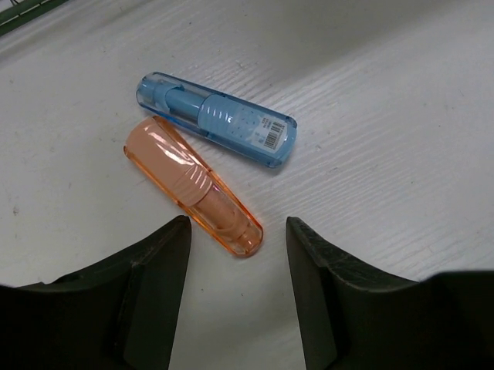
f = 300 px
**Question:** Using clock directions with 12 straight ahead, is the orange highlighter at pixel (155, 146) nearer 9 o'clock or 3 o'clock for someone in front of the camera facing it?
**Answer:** 3 o'clock

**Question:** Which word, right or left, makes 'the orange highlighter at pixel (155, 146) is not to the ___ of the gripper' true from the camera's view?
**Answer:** right

